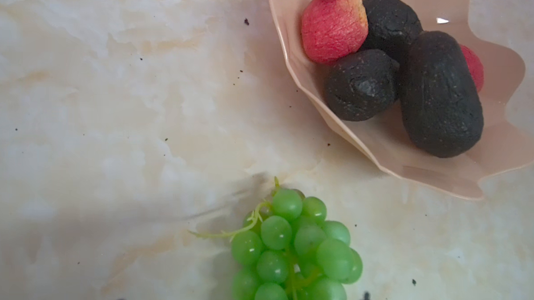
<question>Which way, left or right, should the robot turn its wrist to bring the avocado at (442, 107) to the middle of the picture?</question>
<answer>Right</answer>
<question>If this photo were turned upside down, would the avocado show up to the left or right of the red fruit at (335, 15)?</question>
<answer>Left</answer>
